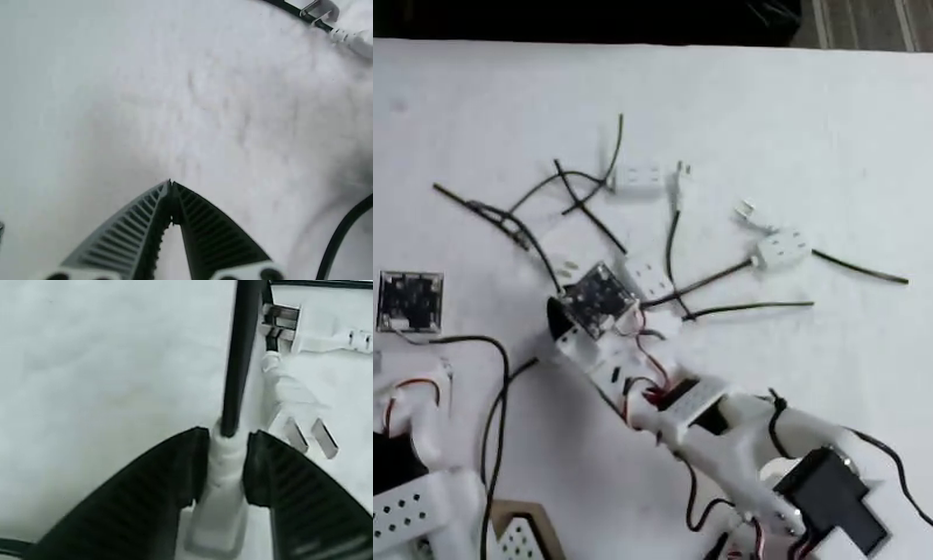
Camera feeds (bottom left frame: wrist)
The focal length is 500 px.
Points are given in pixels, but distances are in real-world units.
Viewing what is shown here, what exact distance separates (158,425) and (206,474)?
0.08m

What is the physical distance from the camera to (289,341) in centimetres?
21.4

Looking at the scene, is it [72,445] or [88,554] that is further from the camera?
[72,445]

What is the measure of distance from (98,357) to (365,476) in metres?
0.12

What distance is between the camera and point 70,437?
0.20m

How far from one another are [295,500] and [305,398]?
0.09 m

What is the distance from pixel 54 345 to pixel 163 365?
0.161 feet

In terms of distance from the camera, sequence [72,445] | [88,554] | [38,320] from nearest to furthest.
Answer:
[88,554]
[72,445]
[38,320]

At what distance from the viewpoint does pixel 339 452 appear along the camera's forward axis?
0.628 feet

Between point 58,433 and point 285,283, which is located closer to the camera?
point 58,433

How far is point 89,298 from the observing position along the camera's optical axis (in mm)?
243

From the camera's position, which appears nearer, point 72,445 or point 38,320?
point 72,445

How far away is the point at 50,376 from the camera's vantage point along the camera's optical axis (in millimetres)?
216

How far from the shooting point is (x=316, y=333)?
0.691ft

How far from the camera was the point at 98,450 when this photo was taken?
0.645 ft

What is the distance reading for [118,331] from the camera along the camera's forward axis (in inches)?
9.15

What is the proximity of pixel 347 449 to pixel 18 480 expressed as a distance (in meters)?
0.12

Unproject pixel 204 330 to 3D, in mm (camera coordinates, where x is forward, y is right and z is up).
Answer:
(233, 8, 42)

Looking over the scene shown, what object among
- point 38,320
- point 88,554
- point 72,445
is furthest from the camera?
point 38,320

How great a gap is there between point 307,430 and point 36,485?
10.0 cm

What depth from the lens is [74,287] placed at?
0.25m

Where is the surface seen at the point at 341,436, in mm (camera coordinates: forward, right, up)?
(196, 62, -7)

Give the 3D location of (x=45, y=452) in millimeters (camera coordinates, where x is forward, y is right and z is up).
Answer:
(195, -52, -12)
